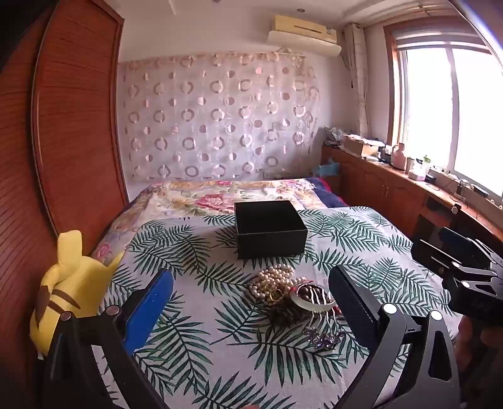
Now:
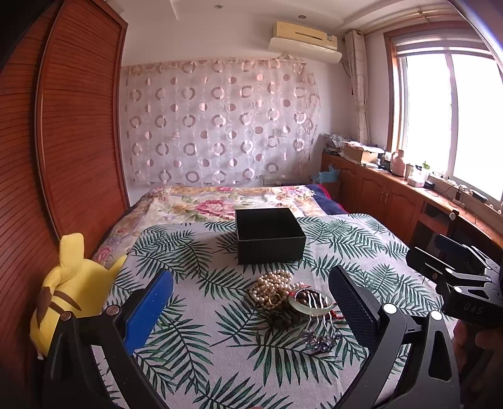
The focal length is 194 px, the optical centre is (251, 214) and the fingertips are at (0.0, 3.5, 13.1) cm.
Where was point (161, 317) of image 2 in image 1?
[160, 315]
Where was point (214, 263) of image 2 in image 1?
[213, 257]
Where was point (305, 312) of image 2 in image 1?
[307, 309]
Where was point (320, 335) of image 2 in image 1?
[323, 332]
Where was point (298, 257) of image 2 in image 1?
[299, 251]
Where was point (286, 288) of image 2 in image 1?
[287, 283]
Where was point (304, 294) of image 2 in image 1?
[306, 289]
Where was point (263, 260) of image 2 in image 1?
[264, 255]
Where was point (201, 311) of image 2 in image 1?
[200, 308]
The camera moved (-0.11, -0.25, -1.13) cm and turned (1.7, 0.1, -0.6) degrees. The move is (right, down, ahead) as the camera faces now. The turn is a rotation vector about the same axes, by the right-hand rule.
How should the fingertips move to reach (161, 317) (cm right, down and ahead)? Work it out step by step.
In image 1: (160, 315)
Lens distortion: too large to triangulate
Estimated depth ≈ 23.9 cm
Right of the camera ≈ -13.5 cm
Down from the camera ≈ 15.5 cm
From the fingertips = (right, down, depth) - fingertips = (-13.5, 15.5, 23.9) - (0.0, 3.5, 13.1) = (-13.5, 12.0, 10.8) cm
Would the fingertips close on that exact spot? no
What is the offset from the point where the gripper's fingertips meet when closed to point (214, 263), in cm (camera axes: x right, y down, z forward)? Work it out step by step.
In image 1: (213, 257)
Lens distortion: small
Without the rotation = (213, 257) rotated by (-1.7, -0.1, 0.6) degrees = (212, 263)
Shift in x = 212 - 214 = -2 px, too small to triangulate
Estimated depth ≈ 36.2 cm
Right of the camera ≈ -7.0 cm
Down from the camera ≈ 9.5 cm
From the fingertips = (right, down, depth) - fingertips = (-7.0, 9.5, 36.2) - (0.0, 3.5, 13.1) = (-7.0, 6.0, 23.1) cm
Would the fingertips close on that exact spot? no
